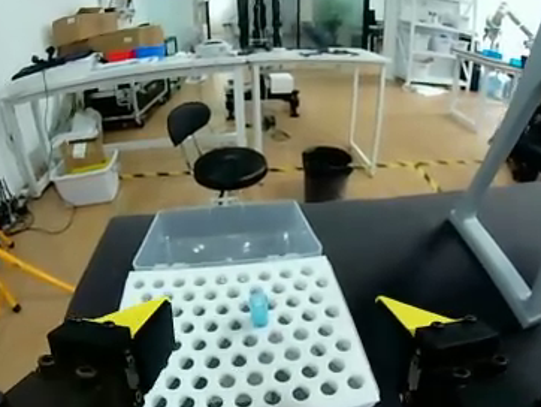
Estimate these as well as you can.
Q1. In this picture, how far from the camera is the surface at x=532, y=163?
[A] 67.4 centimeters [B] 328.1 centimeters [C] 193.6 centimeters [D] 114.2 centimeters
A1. D

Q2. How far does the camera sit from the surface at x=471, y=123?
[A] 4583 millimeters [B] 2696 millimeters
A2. B

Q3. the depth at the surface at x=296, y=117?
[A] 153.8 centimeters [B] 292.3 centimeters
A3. B

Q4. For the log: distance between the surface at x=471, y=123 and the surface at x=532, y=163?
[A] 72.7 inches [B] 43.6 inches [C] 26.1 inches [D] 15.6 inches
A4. A

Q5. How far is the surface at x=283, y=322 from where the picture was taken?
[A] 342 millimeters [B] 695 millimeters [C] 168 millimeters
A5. C

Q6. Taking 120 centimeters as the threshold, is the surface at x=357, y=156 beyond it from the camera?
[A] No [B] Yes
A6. B

